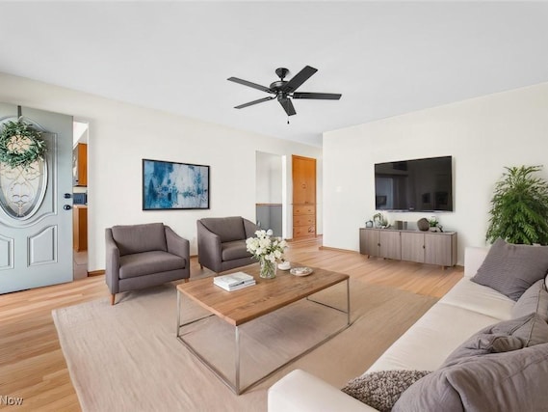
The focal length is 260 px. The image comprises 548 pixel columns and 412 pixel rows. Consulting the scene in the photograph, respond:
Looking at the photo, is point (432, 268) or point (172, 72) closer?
point (172, 72)

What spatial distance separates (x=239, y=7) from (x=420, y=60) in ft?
6.45

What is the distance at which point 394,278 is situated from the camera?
3.58 m

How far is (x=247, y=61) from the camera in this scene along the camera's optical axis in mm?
2769

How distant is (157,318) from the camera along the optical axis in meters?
2.40

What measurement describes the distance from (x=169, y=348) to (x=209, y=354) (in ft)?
1.04

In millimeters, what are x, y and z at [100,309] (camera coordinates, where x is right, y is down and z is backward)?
(-1721, 1022, -2606)

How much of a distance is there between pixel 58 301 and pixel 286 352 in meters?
2.61

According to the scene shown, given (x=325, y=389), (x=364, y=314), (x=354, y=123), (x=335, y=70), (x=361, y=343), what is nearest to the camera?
(x=325, y=389)

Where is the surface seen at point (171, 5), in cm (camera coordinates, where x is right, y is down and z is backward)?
(-79, -156, -203)

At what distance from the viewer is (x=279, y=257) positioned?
2244mm

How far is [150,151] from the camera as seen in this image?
14.0 feet

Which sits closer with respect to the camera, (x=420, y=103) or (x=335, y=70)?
(x=335, y=70)

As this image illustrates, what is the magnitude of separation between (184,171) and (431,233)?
4.18 m

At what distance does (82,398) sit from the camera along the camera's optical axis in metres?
1.45

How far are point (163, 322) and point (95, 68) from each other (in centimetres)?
288

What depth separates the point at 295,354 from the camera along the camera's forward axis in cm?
185

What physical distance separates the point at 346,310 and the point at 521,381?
79.9 inches

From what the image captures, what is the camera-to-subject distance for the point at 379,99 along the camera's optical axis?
3828 millimetres

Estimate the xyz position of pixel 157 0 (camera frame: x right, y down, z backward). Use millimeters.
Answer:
(-884, -1559, -1985)

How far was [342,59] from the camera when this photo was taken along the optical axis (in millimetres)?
2748

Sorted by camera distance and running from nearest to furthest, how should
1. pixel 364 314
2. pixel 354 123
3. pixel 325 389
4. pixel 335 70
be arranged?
pixel 325 389 → pixel 364 314 → pixel 335 70 → pixel 354 123

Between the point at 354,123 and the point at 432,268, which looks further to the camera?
the point at 354,123
